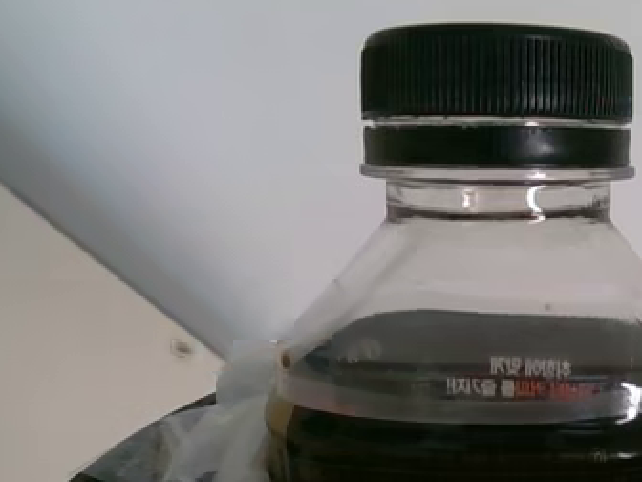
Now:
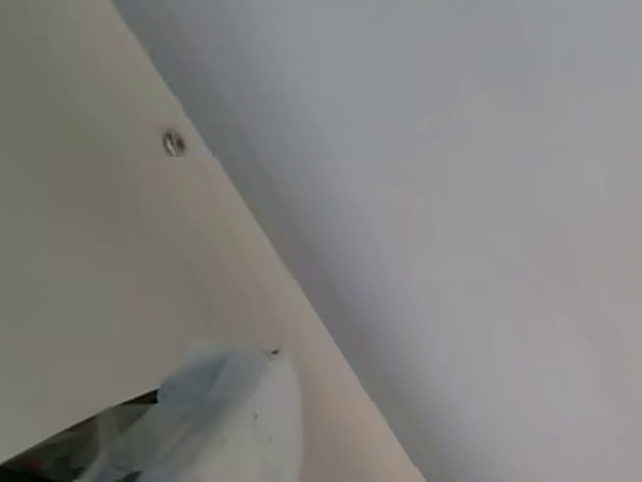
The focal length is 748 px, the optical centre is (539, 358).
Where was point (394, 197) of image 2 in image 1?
out of view
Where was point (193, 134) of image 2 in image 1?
out of view
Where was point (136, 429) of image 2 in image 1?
on the gripper
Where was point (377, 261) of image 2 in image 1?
out of view
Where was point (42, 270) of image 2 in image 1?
out of view
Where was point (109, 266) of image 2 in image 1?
out of view
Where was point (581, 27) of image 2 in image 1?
out of view
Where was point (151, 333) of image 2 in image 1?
out of view
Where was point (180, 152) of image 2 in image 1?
out of view
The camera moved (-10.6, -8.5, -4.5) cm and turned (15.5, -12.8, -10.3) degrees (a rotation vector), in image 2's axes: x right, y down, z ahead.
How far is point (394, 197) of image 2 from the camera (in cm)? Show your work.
In image 1: out of view, so can't triangulate
Depth ≈ 48.1 cm
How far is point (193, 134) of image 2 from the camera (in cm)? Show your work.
In image 1: out of view, so can't triangulate
Depth ≈ 40.9 cm
